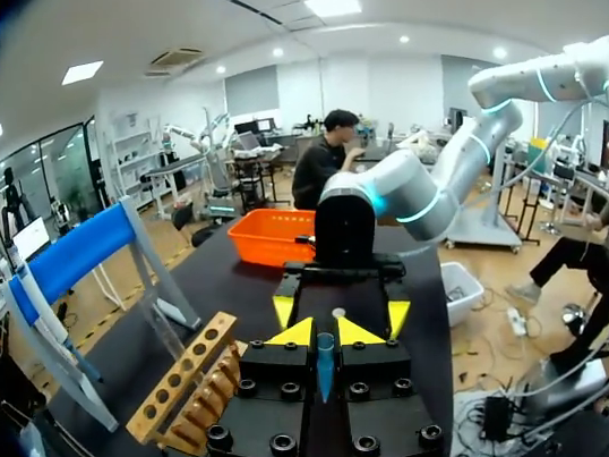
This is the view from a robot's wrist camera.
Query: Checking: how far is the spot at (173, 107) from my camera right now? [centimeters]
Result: 428.2 centimeters
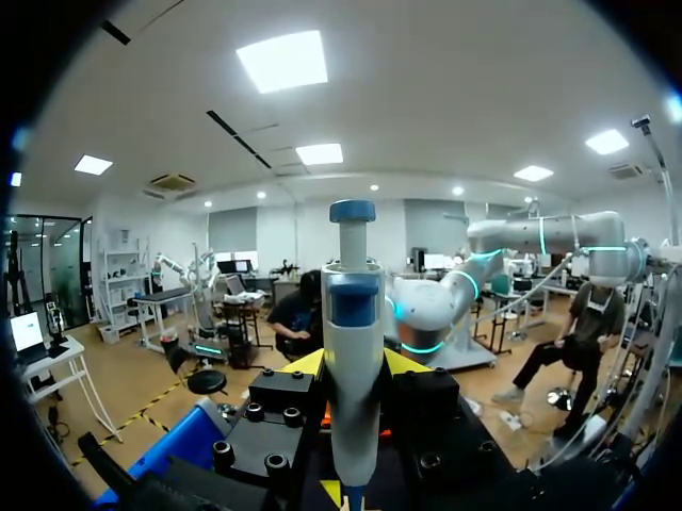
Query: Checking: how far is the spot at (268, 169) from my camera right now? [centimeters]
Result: 325.4 centimeters
